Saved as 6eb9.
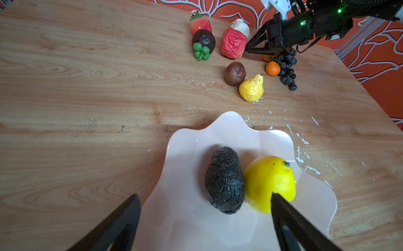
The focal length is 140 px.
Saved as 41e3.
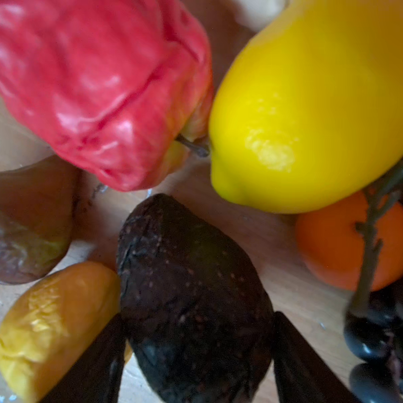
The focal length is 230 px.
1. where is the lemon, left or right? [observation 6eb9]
right
